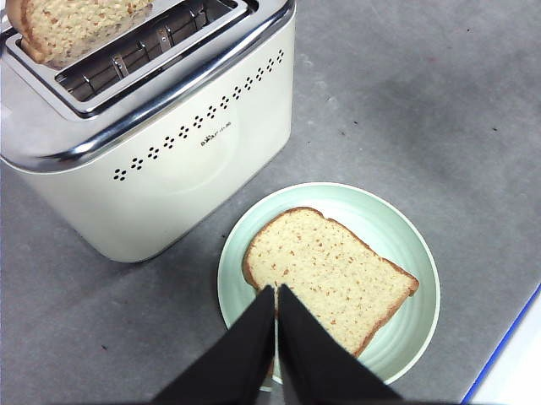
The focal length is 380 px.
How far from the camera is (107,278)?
380mm

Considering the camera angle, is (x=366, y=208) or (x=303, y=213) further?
(x=366, y=208)

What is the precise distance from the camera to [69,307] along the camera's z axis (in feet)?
1.20

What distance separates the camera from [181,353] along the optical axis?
0.34 metres

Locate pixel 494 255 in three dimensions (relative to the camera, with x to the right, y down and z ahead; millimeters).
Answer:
(220, 53, 392)

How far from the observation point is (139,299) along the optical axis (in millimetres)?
369

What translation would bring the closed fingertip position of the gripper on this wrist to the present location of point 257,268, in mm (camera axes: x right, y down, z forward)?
(-19, 31, 230)

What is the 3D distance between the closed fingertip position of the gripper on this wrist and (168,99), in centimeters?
17.8

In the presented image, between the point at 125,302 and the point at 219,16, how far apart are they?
0.892 ft

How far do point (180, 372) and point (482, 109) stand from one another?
464 mm

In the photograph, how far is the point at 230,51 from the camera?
0.27 metres

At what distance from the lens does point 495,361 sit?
0.34m

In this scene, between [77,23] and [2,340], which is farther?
[2,340]

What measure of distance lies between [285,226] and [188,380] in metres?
0.30

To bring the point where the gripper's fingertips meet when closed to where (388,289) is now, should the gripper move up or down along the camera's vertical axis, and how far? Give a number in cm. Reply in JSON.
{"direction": "down", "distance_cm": 4.9}

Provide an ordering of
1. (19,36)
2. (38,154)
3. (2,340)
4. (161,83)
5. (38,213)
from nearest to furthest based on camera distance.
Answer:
(38,154) → (161,83) → (19,36) → (2,340) → (38,213)

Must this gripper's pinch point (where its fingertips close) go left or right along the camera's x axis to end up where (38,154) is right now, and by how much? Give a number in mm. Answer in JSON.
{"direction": "left", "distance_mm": 143}

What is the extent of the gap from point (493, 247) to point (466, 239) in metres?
0.03

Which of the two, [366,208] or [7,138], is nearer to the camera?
[7,138]

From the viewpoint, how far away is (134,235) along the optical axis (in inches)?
12.85

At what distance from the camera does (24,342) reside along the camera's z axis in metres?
0.35

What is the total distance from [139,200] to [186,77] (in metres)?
0.10

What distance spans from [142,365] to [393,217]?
0.919 ft

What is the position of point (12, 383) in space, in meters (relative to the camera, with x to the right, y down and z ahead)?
(-0.230, 0.157, 0.332)

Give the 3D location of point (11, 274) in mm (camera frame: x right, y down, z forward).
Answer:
(-263, 71, 382)

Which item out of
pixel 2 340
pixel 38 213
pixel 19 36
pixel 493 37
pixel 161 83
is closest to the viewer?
pixel 161 83

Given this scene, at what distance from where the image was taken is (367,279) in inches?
13.74
